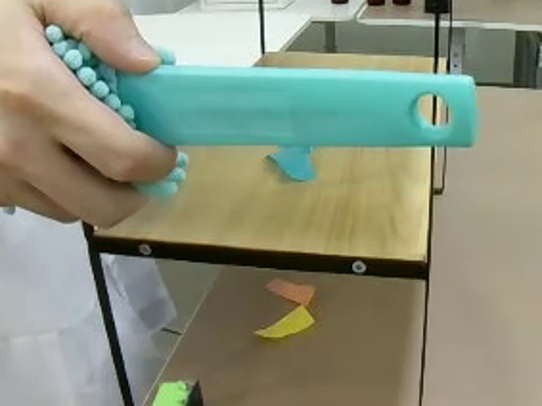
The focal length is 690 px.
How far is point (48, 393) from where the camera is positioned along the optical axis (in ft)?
2.17

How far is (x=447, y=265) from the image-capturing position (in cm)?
64.7

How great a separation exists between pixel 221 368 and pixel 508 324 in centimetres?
24.2

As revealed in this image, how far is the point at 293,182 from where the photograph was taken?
17.91 inches

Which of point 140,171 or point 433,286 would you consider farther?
point 433,286

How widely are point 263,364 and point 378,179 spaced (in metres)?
0.19

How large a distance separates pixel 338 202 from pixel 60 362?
14.50 inches

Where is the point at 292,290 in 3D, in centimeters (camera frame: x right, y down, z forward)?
(1.9, 7.9, 63.1)

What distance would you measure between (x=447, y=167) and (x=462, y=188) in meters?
0.06

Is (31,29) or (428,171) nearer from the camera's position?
(31,29)

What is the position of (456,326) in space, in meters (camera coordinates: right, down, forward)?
(0.154, 0.104, 0.562)

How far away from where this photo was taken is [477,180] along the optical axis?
0.80m

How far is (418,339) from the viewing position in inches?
21.75

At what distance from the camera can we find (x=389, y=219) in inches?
16.05

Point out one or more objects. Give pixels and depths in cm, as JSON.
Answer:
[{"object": "teal duster", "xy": [284, 106], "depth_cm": 25.1}]

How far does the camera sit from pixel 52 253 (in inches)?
24.78

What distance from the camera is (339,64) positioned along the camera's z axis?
0.69 metres

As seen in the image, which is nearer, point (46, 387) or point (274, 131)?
point (274, 131)
